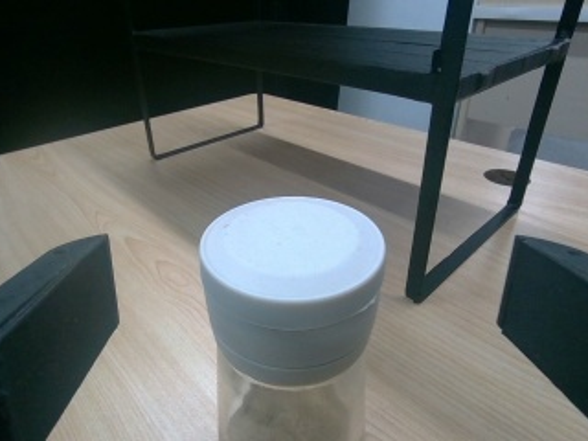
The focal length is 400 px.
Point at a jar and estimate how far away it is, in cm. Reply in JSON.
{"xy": [293, 304], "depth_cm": 11.2}
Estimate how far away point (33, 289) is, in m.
0.066
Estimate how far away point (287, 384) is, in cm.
13.1
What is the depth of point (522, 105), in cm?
141.2
